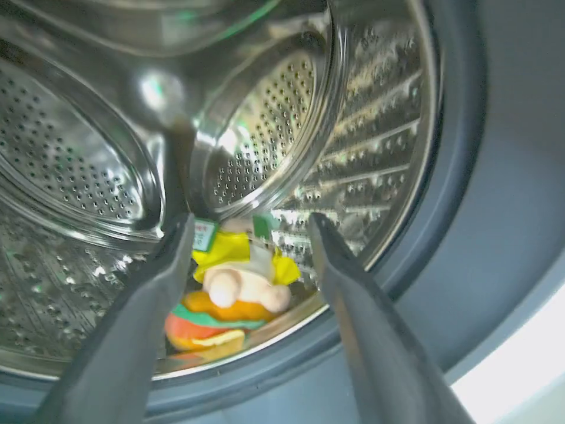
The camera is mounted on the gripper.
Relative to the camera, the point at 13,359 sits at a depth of 6 in.
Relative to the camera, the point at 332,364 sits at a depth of 9 in.
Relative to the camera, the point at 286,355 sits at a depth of 9 in.
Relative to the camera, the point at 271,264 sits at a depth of 12 in.
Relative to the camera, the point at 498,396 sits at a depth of 9 in.
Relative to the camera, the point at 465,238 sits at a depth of 7 in.
